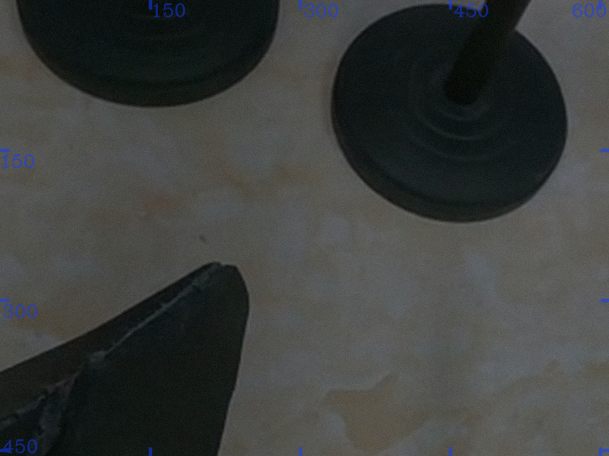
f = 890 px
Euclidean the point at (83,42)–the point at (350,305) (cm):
16.0
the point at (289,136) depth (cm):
40.9
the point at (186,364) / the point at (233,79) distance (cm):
29.8
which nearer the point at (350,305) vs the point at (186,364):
point at (186,364)
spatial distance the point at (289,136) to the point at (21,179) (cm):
10.9
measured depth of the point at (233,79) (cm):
41.2
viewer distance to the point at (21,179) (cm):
39.0
